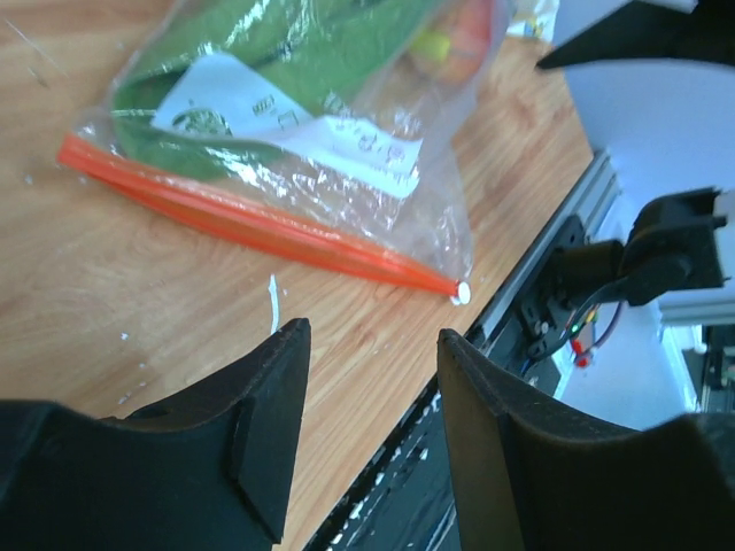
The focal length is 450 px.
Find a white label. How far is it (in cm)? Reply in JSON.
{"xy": [221, 100], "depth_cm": 20.0}
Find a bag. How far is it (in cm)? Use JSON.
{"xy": [287, 126], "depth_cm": 22.0}
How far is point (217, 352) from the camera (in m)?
0.212
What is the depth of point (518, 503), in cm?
6.4
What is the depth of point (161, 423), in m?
0.066
